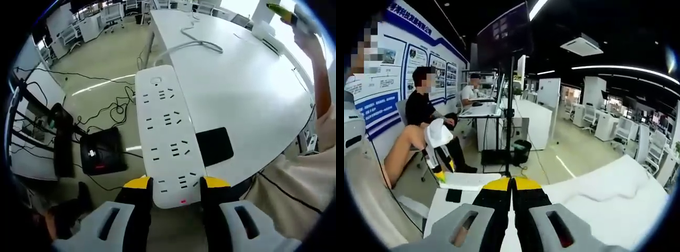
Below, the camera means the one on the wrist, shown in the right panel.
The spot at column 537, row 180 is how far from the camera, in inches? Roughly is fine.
51
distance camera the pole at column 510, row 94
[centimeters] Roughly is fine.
79
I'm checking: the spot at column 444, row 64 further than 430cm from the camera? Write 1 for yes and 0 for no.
0
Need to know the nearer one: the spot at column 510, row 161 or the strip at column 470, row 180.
strip at column 470, row 180
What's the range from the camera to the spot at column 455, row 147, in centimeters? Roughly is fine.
116
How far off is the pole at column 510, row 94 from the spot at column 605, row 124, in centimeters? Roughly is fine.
307
